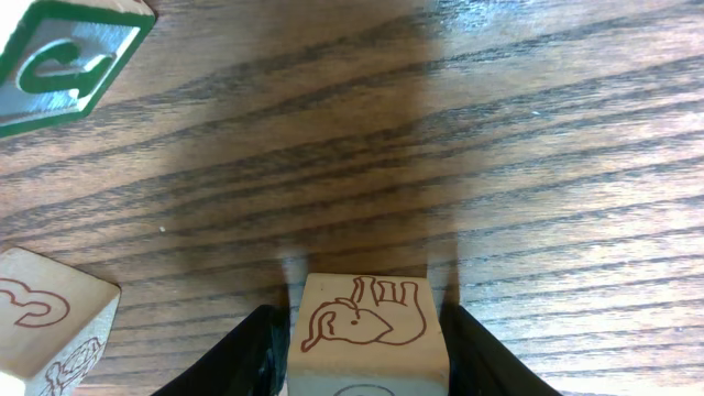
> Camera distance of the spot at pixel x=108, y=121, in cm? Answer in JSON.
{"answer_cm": 8.0}
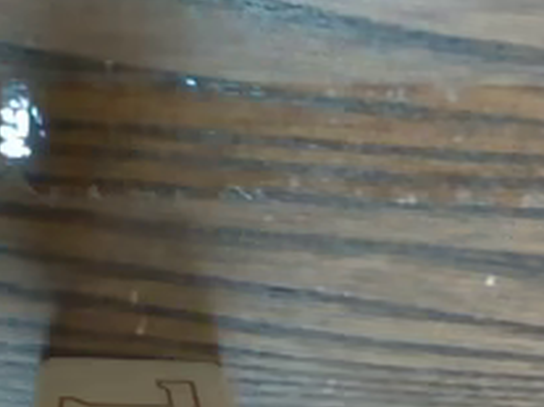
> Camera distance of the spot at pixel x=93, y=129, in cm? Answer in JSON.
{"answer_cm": 12.6}
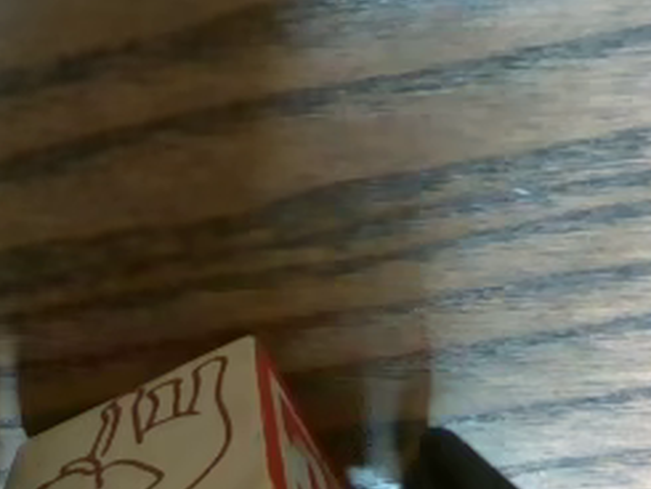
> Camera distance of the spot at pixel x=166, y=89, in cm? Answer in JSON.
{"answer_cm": 8.5}
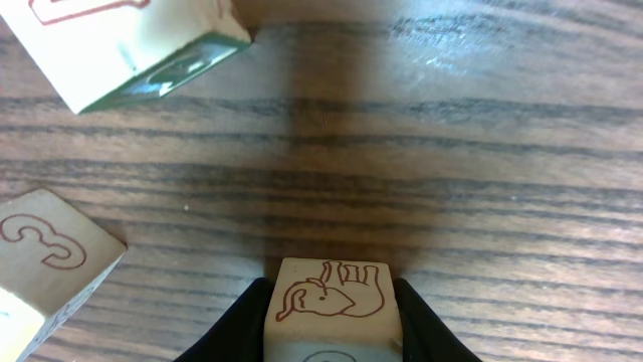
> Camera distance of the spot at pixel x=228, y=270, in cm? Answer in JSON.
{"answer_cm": 10.0}
